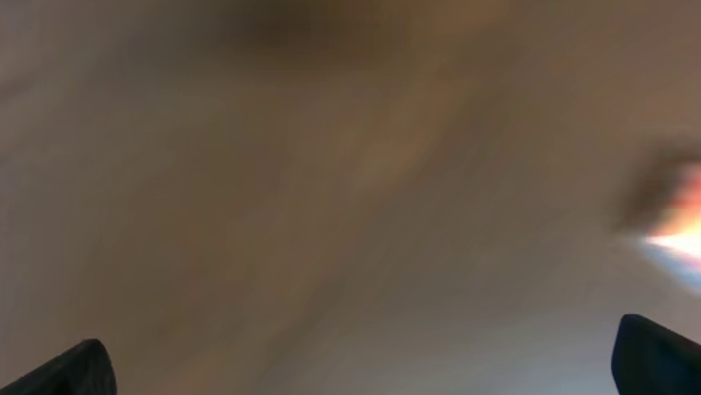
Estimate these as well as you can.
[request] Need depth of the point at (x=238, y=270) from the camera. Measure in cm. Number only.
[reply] 32.4
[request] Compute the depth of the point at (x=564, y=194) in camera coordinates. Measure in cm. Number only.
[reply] 29.7
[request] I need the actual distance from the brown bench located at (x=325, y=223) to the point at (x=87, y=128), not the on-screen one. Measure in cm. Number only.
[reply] 18.3
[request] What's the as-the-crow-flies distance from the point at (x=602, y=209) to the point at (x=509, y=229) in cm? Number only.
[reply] 5.5
